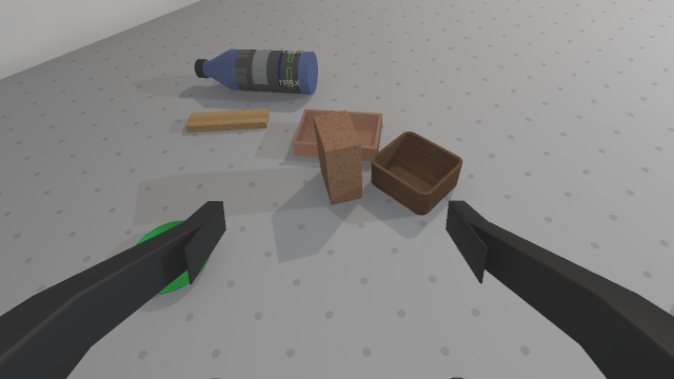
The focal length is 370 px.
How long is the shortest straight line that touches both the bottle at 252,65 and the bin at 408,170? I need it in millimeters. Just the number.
179
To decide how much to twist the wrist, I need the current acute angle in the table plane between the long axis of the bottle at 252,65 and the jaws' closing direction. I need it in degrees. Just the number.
11
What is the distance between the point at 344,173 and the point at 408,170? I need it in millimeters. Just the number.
102
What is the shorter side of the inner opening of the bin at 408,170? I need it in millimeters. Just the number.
69
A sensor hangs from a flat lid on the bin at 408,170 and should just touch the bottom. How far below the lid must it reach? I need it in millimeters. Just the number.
33
